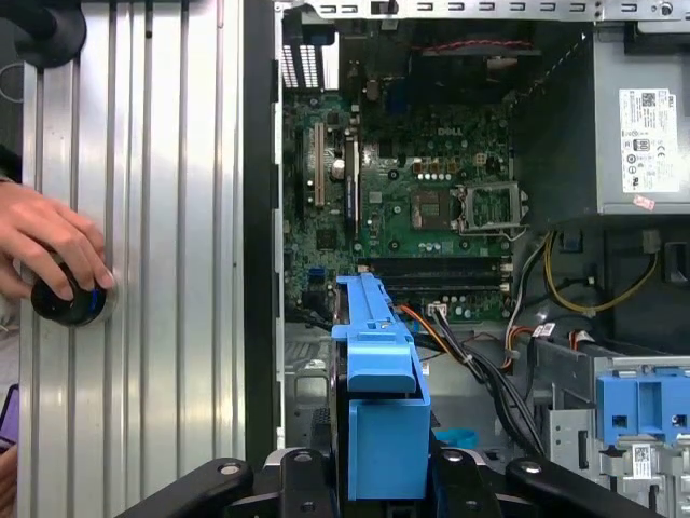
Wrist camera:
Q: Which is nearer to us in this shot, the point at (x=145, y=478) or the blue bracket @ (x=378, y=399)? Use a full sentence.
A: Checking the point at (x=145, y=478) against the blue bracket @ (x=378, y=399), the one with less depth is the blue bracket @ (x=378, y=399).
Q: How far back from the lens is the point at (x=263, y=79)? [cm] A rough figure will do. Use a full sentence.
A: The z-distance from the camera to the point at (x=263, y=79) is 30 centimeters.
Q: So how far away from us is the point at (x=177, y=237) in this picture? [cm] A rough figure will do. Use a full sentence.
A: The point at (x=177, y=237) has a depth from the camera of 47 centimeters.
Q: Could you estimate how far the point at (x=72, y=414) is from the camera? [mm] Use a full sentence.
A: The point at (x=72, y=414) has a depth from the camera of 462 millimeters.
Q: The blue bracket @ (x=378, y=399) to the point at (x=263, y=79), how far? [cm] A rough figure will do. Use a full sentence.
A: From the blue bracket @ (x=378, y=399) to the point at (x=263, y=79) it is 26 centimeters.
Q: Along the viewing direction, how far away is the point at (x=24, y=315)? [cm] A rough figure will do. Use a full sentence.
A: Seen from the camera, the point at (x=24, y=315) lies at a depth of 46 centimeters.
